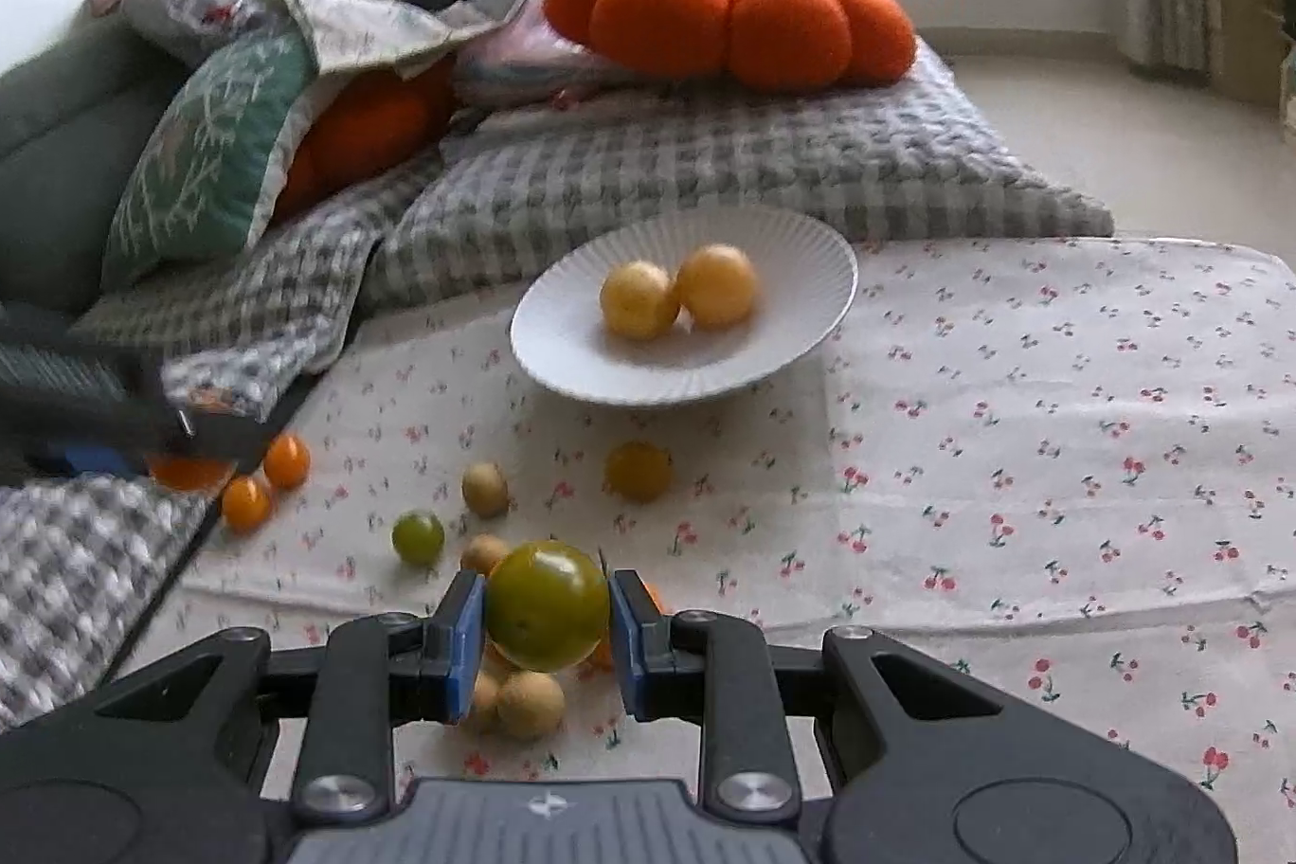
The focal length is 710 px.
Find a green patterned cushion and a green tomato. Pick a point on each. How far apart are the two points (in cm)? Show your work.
Green patterned cushion: pixel (220, 151), depth ≈ 60.3 cm
Green tomato: pixel (549, 605), depth ≈ 12.9 cm
Difference across the image ≈ 43.9 cm
Depth difference = 60.3 - 12.9 = 47.4 cm
Distance = √(difference across the image² + depth difference²) = √(43.9² + 47.4²) = 64.6 cm
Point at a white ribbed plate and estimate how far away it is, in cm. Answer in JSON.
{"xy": [798, 274], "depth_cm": 40.6}
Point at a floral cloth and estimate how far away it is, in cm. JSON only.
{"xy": [1025, 463], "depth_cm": 28.5}
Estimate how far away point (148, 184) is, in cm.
65.5
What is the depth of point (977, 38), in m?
1.750
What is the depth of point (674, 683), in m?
0.095
